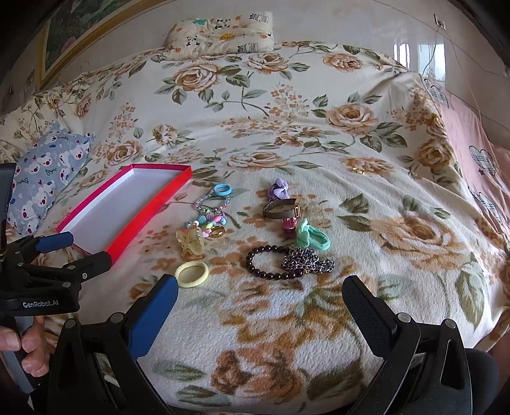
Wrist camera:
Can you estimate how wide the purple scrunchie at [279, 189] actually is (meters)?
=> Around 0.036 meters, I'd say.
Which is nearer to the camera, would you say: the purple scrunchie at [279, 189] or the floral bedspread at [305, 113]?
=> It looks like the purple scrunchie is nearer.
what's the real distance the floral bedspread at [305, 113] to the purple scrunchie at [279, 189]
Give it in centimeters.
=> About 43.4 centimeters, straight-line.
